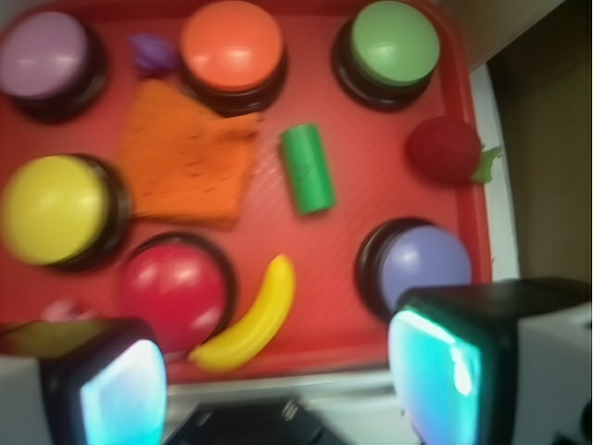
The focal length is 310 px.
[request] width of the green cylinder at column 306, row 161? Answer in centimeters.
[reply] 2.9 cm.
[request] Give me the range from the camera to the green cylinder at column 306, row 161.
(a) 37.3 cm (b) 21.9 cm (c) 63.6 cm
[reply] (b)
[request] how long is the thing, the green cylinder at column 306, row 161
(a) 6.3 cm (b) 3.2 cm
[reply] (a)
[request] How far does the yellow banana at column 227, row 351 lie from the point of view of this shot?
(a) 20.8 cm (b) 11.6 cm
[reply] (a)
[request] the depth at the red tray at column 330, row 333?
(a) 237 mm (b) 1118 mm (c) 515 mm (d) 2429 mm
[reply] (a)
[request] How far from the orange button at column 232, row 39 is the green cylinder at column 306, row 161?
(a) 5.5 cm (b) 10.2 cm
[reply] (b)
